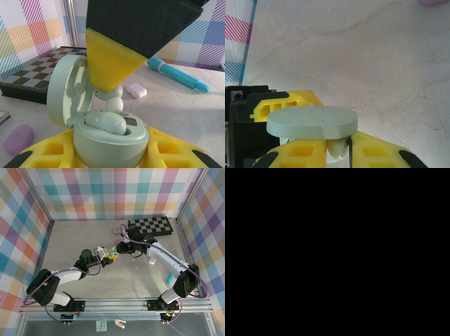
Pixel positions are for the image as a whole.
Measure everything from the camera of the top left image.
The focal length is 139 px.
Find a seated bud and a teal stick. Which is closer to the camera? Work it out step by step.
Seated bud: pixel (106, 123), depth ≈ 6.3 cm
Teal stick: pixel (177, 74), depth ≈ 46.3 cm
Depths: 6.3 < 46.3
Closer: seated bud
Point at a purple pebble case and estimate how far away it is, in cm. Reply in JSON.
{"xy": [18, 139], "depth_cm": 26.8}
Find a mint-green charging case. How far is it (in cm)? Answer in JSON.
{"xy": [109, 140], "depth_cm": 5.5}
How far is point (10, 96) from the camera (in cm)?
41.6
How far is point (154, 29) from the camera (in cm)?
6.4
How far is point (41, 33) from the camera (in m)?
0.611
